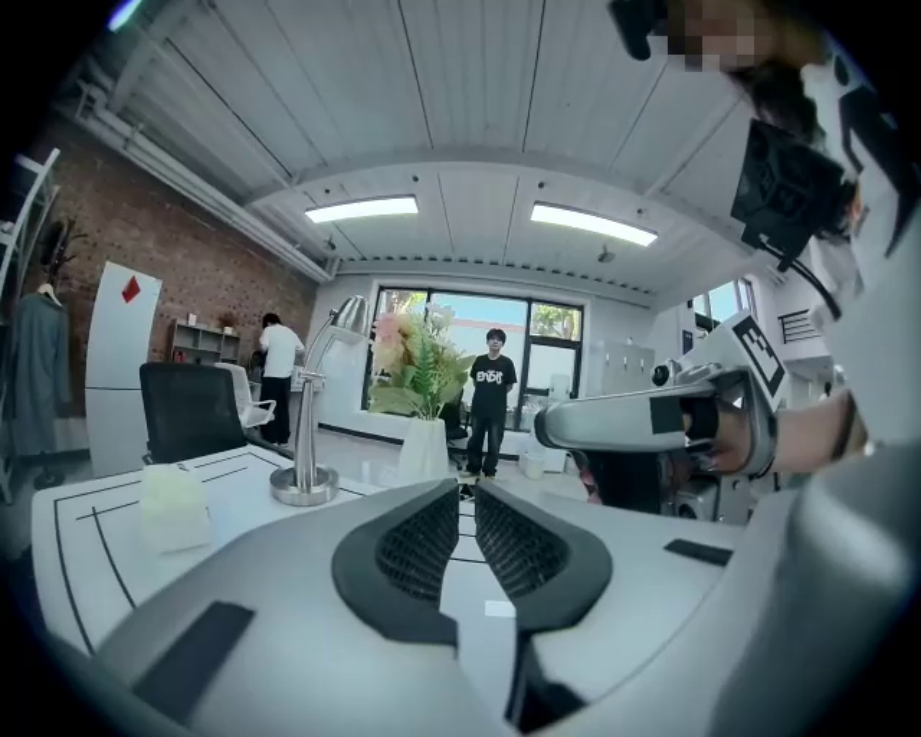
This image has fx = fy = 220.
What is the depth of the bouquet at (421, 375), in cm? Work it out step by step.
Real size: about 12.7 cm
Endpoints: (418, 417), (426, 315)
Size in pixels = sqrt((426 - 418)^2 + (417 - 315)^2) = 102 px
Depth = focal length * real size / size in pixels = 220 * 12.7 / 102 = 27.4 cm
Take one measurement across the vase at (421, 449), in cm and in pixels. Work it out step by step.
Real size: about 5.9 cm
Endpoints: (401, 452), (447, 447)
Size in pixels = sqrt((447 - 401)^2 + (452 - 447)^2) = 46 px
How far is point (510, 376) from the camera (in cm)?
232.4
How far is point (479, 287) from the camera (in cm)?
322.6
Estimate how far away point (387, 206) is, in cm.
159.0
